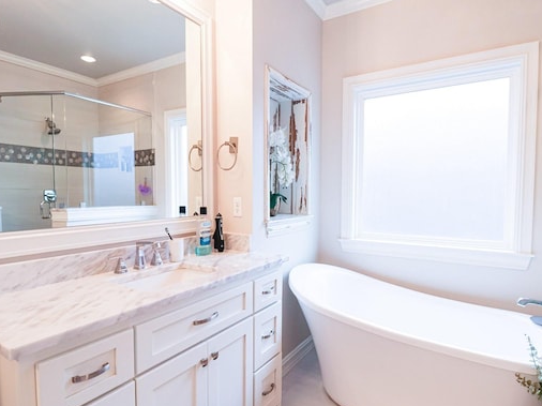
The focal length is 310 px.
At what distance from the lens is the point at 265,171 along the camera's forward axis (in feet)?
6.71

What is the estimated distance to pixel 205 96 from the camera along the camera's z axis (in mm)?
1983

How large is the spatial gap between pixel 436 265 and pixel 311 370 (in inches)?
47.8

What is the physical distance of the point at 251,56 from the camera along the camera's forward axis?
1921 mm

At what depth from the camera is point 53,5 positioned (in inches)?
53.7

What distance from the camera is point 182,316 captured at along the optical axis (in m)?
1.16

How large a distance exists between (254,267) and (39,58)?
123 centimetres

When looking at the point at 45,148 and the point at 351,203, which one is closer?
the point at 45,148

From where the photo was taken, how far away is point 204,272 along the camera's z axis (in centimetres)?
154

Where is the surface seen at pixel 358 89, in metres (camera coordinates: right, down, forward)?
(0.71, -0.91, 2.58)

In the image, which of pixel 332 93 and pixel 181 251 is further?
pixel 332 93

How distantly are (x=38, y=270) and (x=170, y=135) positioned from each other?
37.7 inches

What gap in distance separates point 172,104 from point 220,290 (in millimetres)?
1121

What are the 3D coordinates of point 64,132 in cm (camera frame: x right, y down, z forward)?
(-87, -29, 138)

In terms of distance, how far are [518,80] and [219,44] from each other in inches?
75.7

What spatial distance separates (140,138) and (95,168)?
11.7 inches

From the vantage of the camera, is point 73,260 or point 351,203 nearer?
point 73,260

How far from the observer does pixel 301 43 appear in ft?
7.99

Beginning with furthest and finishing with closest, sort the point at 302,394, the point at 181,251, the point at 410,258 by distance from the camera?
the point at 410,258, the point at 302,394, the point at 181,251

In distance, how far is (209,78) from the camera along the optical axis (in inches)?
78.9

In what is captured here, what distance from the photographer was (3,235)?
45.2 inches

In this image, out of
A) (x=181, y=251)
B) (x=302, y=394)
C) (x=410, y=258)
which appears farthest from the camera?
(x=410, y=258)

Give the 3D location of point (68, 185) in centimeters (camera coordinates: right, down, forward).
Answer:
(-86, -7, 137)
